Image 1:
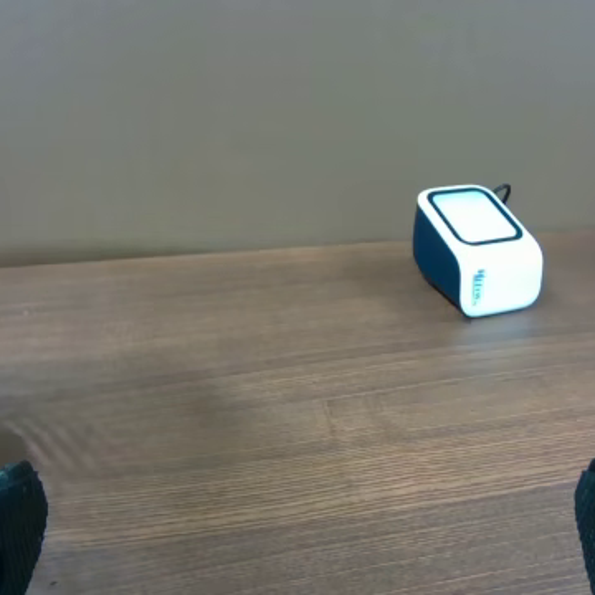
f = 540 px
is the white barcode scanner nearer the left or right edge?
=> Right
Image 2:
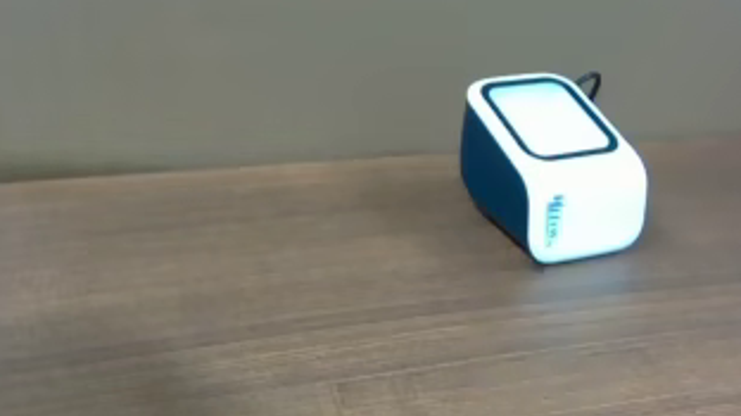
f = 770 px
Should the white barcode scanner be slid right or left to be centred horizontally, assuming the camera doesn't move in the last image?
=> Left
